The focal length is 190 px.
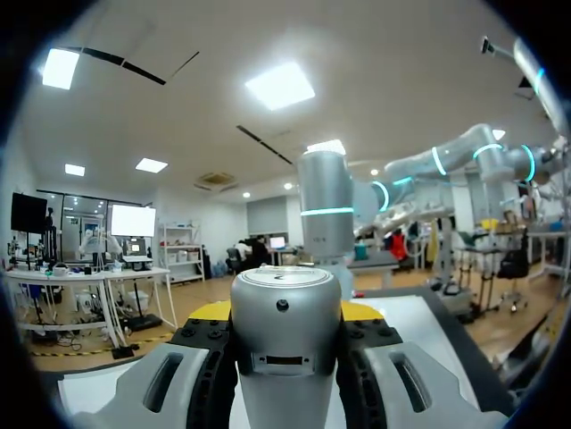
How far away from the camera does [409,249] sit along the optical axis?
4.005m

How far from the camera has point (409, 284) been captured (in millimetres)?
2708

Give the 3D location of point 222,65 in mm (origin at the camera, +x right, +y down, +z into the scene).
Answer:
(-664, -1532, 1310)

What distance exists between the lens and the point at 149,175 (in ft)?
10.971

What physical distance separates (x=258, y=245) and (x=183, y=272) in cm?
226.1

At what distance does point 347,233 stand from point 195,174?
14.124 feet

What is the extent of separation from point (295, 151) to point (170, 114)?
7.409ft

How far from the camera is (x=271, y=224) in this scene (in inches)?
222.49

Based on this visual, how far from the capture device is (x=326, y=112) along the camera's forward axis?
2223mm

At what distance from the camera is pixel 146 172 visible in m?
3.198

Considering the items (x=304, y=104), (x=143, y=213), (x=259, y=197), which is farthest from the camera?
(x=259, y=197)

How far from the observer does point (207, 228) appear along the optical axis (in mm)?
5116

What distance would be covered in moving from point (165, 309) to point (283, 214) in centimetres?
407.1

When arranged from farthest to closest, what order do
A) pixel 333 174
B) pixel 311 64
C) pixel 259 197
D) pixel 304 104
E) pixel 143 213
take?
pixel 259 197
pixel 304 104
pixel 143 213
pixel 311 64
pixel 333 174

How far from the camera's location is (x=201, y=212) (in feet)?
16.486

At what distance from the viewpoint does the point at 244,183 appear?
4.840 meters

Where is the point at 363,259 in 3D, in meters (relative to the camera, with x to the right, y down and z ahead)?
(0.799, 0.420, 1.913)

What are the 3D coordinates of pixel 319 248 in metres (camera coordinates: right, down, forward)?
(0.051, 0.048, 0.316)

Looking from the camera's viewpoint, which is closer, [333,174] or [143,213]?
[333,174]

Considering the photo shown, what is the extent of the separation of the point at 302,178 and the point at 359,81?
6.942 ft

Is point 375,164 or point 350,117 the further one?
point 375,164

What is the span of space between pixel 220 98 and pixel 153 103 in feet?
2.879

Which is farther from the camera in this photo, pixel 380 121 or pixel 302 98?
pixel 380 121
